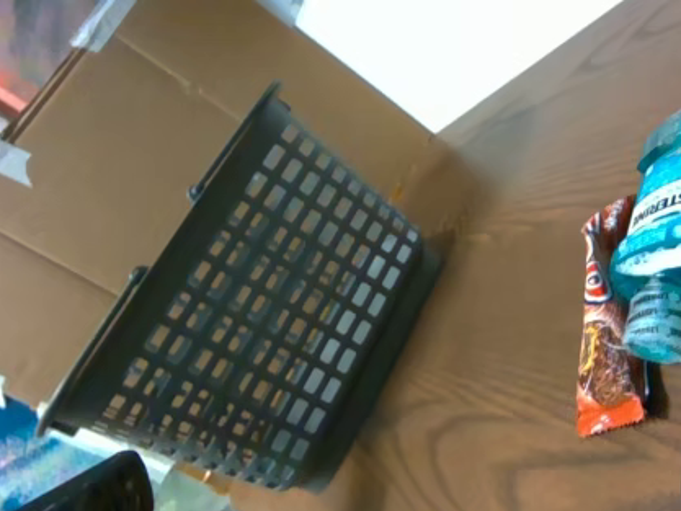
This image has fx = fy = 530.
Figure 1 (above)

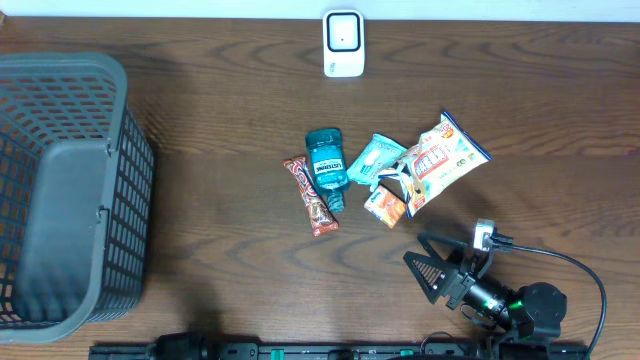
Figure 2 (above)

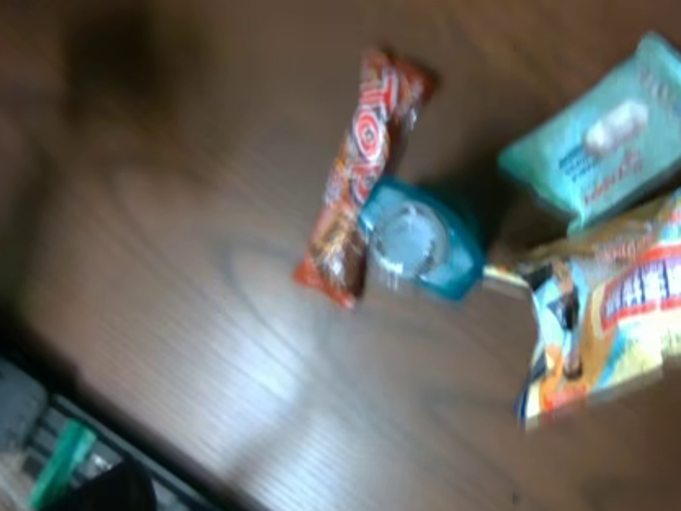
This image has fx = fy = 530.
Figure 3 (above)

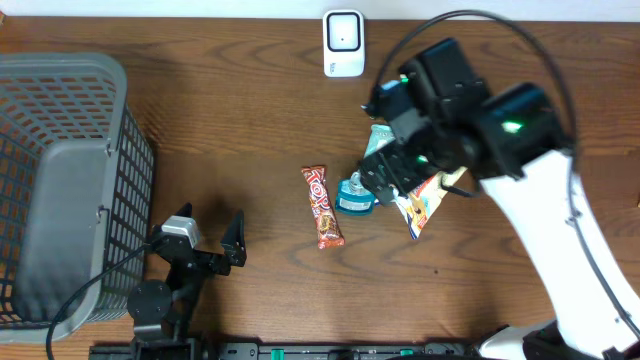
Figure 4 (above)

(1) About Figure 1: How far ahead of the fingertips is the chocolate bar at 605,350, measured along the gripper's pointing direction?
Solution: 0.186 metres
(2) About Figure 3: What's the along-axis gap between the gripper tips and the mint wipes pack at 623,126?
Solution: 0.269 metres
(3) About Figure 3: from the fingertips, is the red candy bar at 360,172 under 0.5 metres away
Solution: yes
